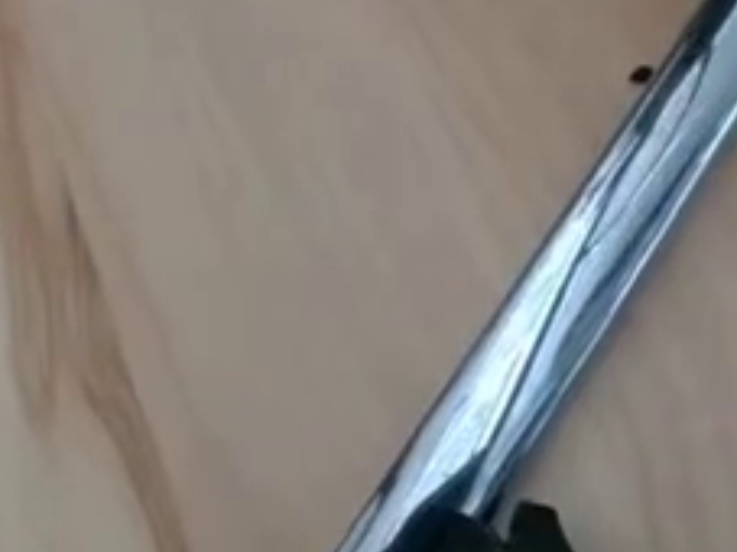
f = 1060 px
Of the two, the point at (x=332, y=112) and the point at (x=430, y=537), which is closest to the camera? Tell me briefly.
Answer: The point at (x=430, y=537) is closer.
How much distance separates the camera from the point at (x=261, y=261)? Roughly is fine. Tell me briefly.
Answer: The depth is 12 centimeters.
I'm wondering how far the point at (x=144, y=355) is from the point at (x=332, y=112). Roughly is fine. Tell me briefly.
Answer: Roughly 4 centimeters in a straight line.
